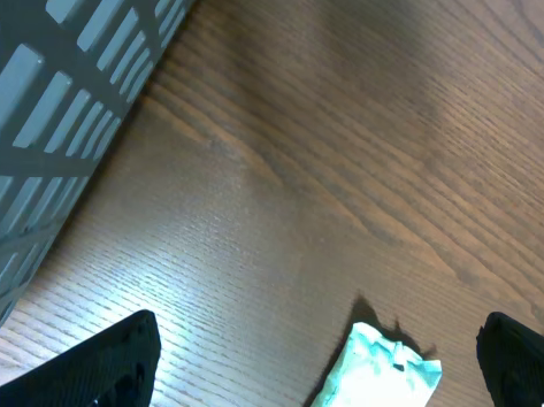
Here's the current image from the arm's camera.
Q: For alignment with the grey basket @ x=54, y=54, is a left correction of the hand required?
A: Yep
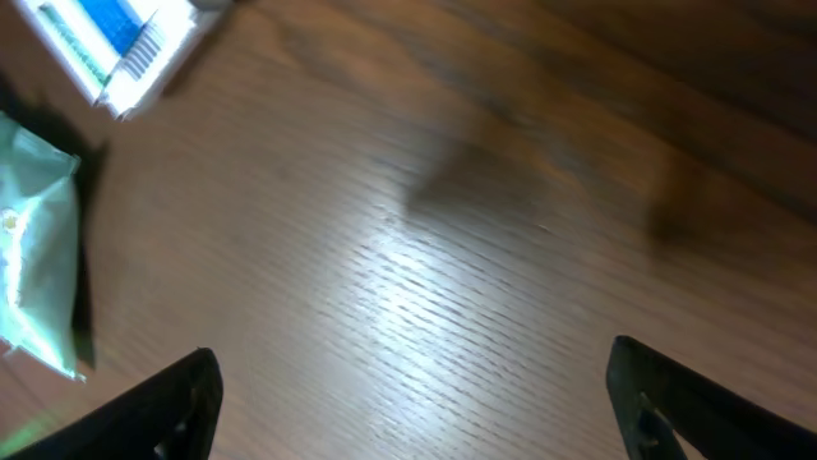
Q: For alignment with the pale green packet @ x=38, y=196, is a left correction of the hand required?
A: Yep
